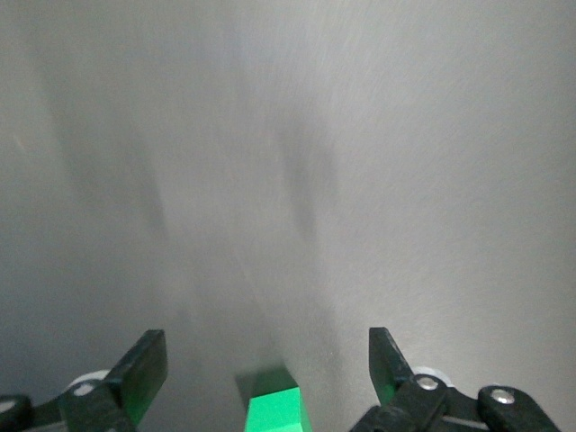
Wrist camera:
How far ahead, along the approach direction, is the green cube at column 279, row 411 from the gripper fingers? about 5 cm
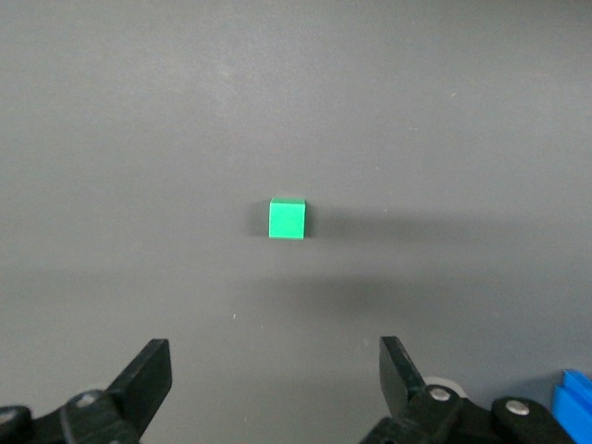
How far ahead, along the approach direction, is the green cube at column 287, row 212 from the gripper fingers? about 20 cm
